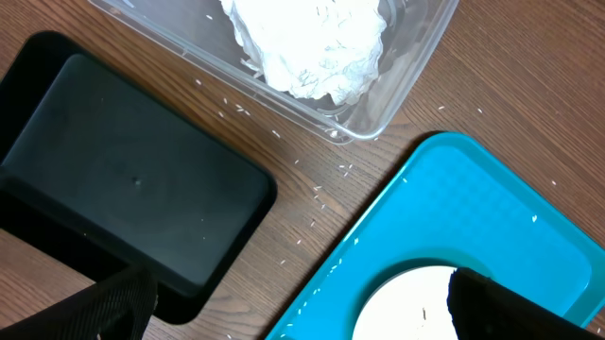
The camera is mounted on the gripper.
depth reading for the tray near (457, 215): 35.8 centimetres
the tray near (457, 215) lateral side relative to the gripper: Right
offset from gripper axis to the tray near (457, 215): Right 18.0 centimetres and down 13.3 centimetres
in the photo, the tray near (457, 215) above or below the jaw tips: Above
